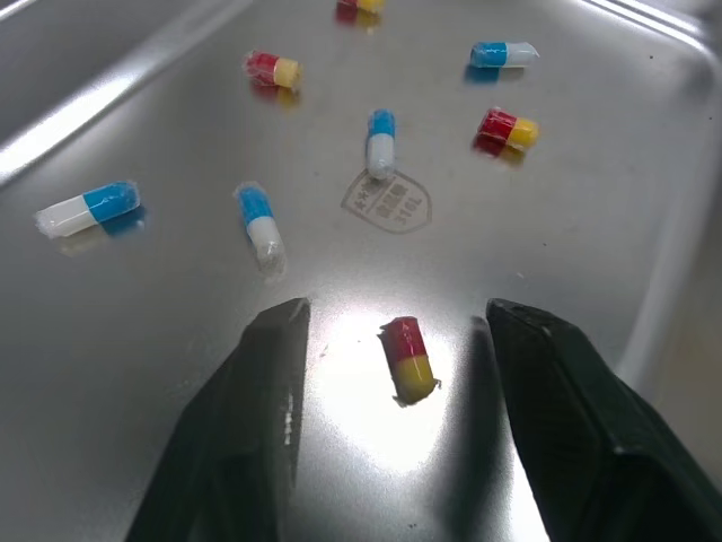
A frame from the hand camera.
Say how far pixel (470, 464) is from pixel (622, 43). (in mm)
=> 162
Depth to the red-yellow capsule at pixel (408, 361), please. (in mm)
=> 98
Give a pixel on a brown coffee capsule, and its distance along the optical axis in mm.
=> Brown coffee capsule not found
